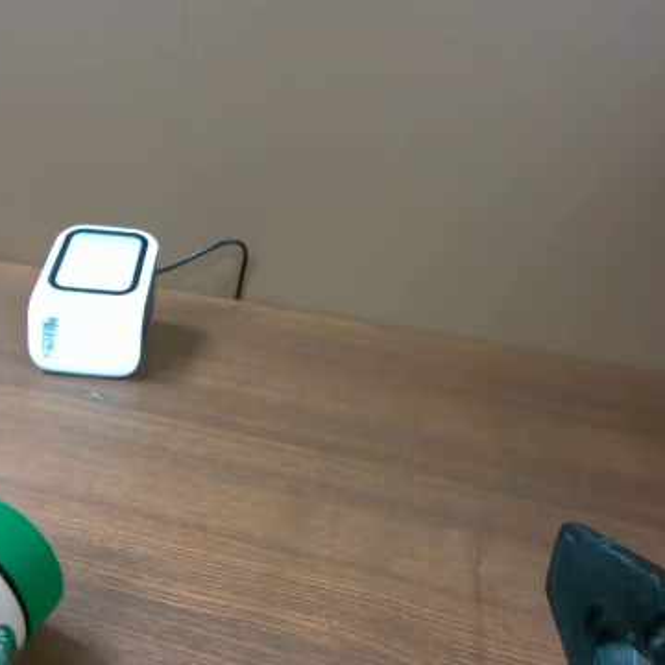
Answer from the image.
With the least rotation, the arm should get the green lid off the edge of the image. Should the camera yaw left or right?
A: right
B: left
A
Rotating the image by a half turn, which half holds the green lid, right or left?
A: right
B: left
A
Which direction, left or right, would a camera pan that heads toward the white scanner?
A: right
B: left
B
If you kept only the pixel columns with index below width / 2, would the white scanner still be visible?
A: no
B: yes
B
